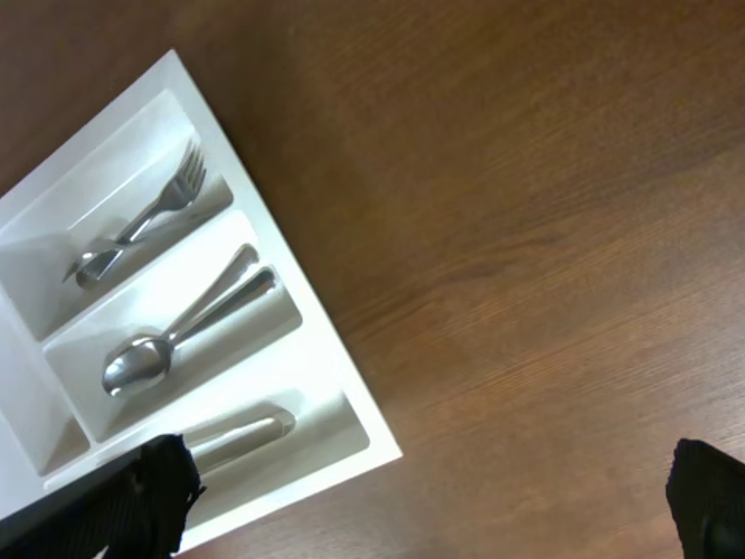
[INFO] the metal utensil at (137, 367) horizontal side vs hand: left
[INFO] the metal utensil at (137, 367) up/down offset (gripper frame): down by 18.4 cm
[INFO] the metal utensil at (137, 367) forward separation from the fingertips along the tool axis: 29.5 cm
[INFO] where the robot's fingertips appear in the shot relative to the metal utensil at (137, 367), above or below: below
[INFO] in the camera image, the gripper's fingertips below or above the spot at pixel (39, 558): above
